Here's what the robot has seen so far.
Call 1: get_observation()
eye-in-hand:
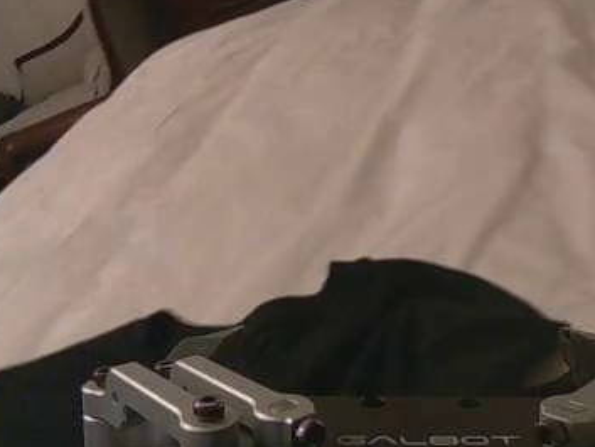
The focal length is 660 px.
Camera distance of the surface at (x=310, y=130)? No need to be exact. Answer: 685 millimeters.
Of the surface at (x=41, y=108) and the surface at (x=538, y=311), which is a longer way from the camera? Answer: The surface at (x=41, y=108).
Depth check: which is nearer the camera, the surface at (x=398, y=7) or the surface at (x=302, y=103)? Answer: The surface at (x=302, y=103).
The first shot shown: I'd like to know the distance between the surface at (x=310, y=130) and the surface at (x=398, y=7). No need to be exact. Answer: 411 millimeters.
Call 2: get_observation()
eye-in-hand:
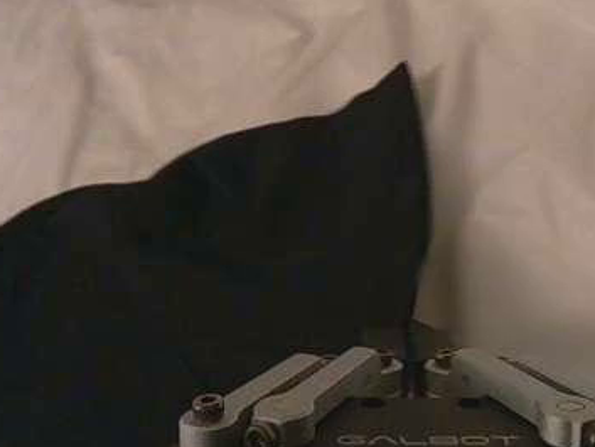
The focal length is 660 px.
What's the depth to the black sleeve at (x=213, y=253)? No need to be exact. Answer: 348 millimeters.
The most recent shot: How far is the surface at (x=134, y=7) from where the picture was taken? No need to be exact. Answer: 566 millimeters.
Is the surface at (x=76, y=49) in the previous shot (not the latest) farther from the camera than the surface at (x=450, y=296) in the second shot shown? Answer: Yes.
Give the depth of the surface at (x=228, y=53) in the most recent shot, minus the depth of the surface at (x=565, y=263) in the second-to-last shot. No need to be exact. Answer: 107 millimeters.
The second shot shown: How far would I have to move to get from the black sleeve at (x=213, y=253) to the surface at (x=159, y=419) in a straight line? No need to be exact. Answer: 85 millimeters.
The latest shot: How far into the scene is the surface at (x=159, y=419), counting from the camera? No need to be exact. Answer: 306 millimeters.
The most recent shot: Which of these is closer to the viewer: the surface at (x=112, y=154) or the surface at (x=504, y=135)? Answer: The surface at (x=504, y=135).
